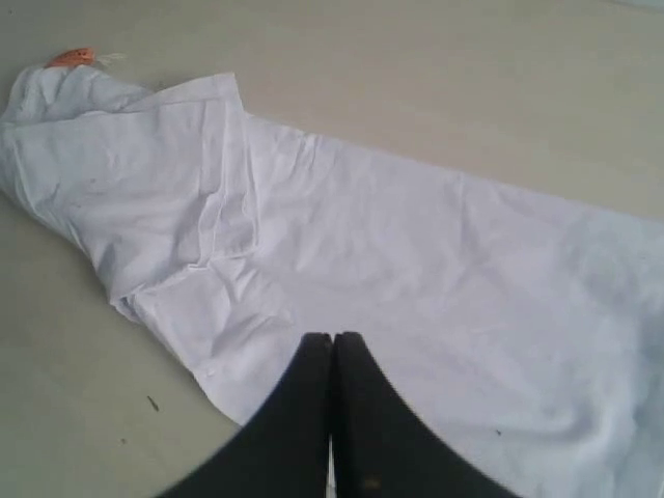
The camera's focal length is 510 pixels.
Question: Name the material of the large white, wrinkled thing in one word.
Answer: Fabric

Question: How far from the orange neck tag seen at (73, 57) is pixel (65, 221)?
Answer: 20.6 centimeters.

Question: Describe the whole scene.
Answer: A large white piece of fabric lies on a plain beige surface, spread out toward the right and folded and wrinkled toward the left. A small orange item sits at its upper left end. Dark gripper fingers reach in from the bottom edge.

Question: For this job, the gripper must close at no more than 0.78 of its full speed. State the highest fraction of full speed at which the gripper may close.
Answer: The gripper may close at up to 0.78 of its full speed.

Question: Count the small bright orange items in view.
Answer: Just one.

